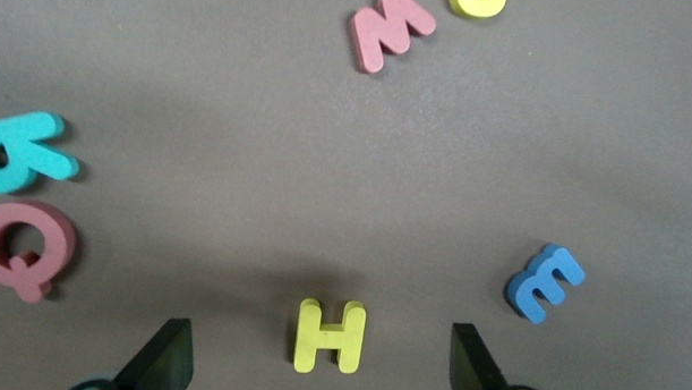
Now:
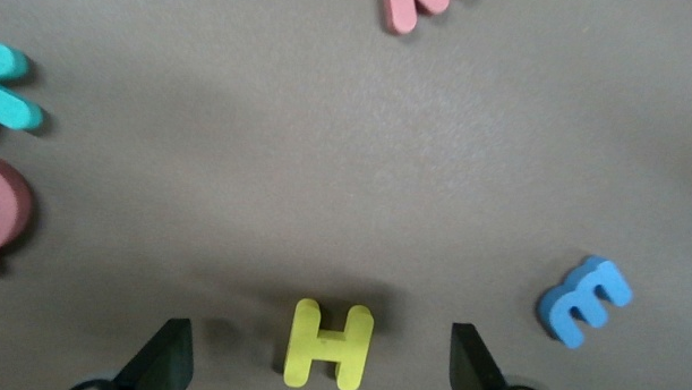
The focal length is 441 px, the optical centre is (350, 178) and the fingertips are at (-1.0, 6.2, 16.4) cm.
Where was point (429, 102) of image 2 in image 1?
[400, 126]
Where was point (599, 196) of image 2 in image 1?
[552, 194]
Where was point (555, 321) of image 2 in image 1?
[521, 301]
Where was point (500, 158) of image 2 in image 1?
[464, 168]
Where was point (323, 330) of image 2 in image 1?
[324, 323]
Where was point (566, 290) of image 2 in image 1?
[529, 275]
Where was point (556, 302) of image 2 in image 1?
[521, 285]
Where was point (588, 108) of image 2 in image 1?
[536, 120]
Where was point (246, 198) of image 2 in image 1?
[251, 218]
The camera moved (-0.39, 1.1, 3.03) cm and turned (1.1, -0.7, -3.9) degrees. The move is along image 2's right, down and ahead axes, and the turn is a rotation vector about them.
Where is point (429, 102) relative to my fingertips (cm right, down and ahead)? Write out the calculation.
Match in image 1: (400, 126)
Lens distortion: small
Without the rotation = (400, 126) rotated by (-1.1, 0.7, 3.9) degrees = (408, 138)
Parallax in y = 138 - 102 = 36 px
Pixels from centre = 138 - 178 = -40 px
Depth = (focal length * move down - pixels from centre * move ahead) / parallax = (441 * 1.1 - (-40) * 3.03) / 36 = (485.1 - (-121.2)) / 36 = 606.3 / 36 = 16.8 cm
Right of the camera = (x - centre x) * depth / focal length = (429 - 350) * 16.8 / 441 = 3.0 cm
Down from the camera = (y - centre y) * depth / focal length = (102 - 178) * 16.8 / 441 = -2.9 cm
Offset = (right, down, depth) - fingertips = (3.0, -2.9, 16.8) - (-1.0, 6.2, 16.4) = (4.0, -9.1, 0.4) cm
Between the fingers? no
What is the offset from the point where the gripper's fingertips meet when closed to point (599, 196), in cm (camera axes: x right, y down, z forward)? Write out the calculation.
Match in image 1: (552, 194)
Lens distortion: small
Without the rotation = (552, 194) rotated by (-1.1, 0.7, 3.9) degrees = (557, 217)
Parallax in x = 557 - 599 = -42 px
Pixels from centre = 557 - 350 = 207 px
Depth = (focal length * move right - pixels from centre * move ahead) / parallax = (441 * (-0.39) - 207 * 3.03) / (-42) = (-171.99 - 627.21) / (-42) = -799.2 / (-42) = 19.0 cm
Right of the camera ~ 10.9 cm
Down from the camera ~ 0.8 cm
Offset = (right, down, depth) - fingertips = (10.9, 0.8, 19.0) - (-1.0, 6.2, 16.4) = (11.9, -5.4, 2.6) cm
Between the fingers? no
